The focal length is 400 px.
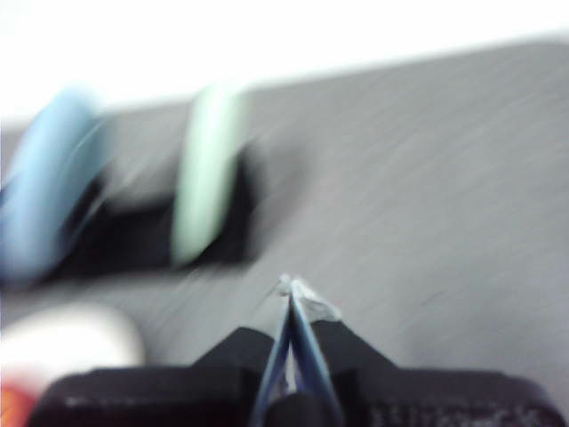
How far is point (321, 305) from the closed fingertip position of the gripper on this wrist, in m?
0.027

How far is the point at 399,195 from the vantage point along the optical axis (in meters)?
0.467

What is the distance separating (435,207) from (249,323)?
38.5 cm

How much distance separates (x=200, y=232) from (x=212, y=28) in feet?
1.669

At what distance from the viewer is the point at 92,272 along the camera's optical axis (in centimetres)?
42.5

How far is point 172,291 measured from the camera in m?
0.411

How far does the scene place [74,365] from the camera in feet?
1.173

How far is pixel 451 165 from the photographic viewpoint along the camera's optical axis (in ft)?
1.621

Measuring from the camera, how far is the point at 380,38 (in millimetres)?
728

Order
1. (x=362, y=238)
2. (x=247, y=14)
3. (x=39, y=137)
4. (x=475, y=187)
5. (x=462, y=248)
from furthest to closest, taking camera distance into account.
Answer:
(x=247, y=14)
(x=475, y=187)
(x=362, y=238)
(x=462, y=248)
(x=39, y=137)

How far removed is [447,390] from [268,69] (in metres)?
0.770

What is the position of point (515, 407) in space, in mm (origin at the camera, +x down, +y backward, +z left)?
(26, -53, -30)

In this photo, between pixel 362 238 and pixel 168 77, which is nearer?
pixel 362 238

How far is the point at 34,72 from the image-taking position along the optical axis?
758 mm

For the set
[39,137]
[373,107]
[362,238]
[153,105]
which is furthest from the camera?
[153,105]

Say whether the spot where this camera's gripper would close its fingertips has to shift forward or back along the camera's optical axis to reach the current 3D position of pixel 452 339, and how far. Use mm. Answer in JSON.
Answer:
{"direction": "forward", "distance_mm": 193}

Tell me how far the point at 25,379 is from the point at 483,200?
48.1 cm

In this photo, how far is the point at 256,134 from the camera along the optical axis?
2.048 ft

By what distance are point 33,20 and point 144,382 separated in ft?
2.797

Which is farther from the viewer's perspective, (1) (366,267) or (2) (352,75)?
(2) (352,75)

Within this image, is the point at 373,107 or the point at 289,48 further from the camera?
the point at 289,48

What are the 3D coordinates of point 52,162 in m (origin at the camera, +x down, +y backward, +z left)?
(-0.042, -0.340, 0.202)

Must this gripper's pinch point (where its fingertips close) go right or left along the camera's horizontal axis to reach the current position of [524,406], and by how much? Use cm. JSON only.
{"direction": "right", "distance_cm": 3.1}

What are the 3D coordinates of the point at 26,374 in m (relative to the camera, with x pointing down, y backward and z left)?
(0.146, -0.361, 0.239)

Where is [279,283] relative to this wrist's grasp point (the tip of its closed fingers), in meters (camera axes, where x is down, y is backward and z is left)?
(0.042, -0.250, 0.011)

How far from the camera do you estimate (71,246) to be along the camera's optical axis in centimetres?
41.2

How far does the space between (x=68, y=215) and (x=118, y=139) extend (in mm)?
313
